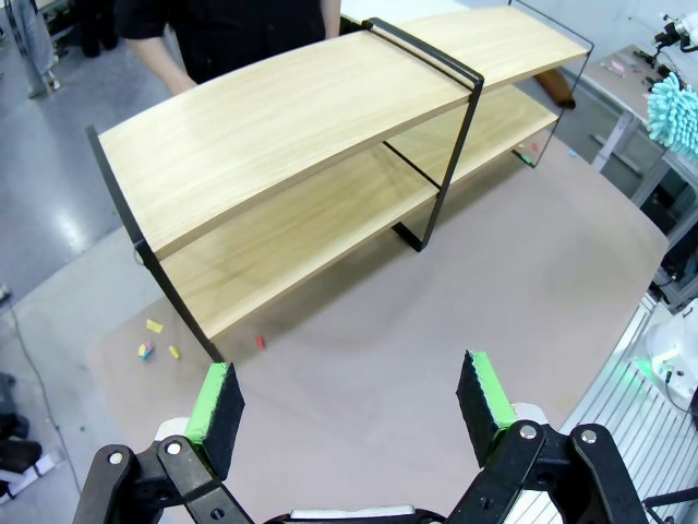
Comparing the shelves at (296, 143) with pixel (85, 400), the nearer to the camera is the shelves at (296, 143).
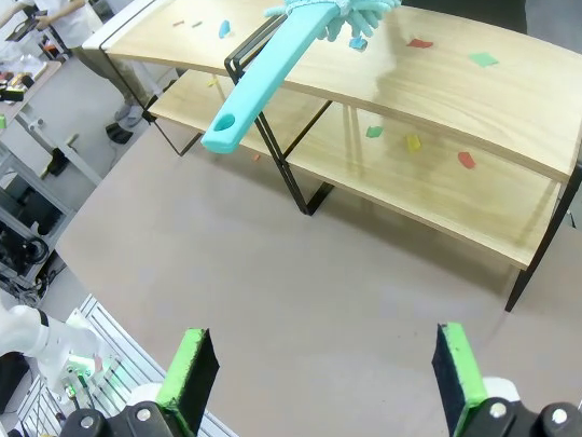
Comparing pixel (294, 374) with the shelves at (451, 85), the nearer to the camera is the shelves at (451, 85).
